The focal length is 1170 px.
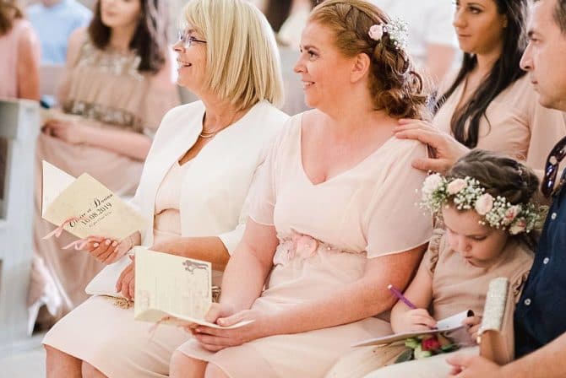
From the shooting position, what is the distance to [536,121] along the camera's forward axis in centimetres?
347

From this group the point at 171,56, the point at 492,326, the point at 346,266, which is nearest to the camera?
the point at 492,326

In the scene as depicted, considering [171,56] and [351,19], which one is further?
[171,56]

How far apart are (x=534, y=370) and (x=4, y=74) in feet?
13.0

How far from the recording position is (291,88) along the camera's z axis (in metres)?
4.82

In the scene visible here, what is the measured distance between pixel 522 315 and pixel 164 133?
1421 millimetres

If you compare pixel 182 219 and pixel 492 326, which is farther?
pixel 182 219

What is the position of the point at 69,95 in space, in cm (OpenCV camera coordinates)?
(-101, -44, 552)

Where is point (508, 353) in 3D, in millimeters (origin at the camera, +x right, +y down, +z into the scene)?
(469, 342, 2450)

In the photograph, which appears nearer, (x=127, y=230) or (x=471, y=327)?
(x=471, y=327)

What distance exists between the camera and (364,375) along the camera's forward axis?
265 cm

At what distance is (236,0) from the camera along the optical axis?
133 inches

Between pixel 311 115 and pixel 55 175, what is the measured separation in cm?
70

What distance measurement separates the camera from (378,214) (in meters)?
2.86

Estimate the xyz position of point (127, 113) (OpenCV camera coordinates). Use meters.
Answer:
(-0.72, -0.35, 5.38)

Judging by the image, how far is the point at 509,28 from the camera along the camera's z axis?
12.0 feet

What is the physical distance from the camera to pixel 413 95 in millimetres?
3000

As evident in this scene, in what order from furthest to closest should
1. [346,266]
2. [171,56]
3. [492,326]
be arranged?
[171,56], [346,266], [492,326]

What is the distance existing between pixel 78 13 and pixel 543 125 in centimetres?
478

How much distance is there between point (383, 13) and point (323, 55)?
195 millimetres

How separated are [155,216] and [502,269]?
1143mm

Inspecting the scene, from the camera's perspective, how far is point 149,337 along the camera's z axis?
10.1ft

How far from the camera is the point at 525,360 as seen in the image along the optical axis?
94.2 inches
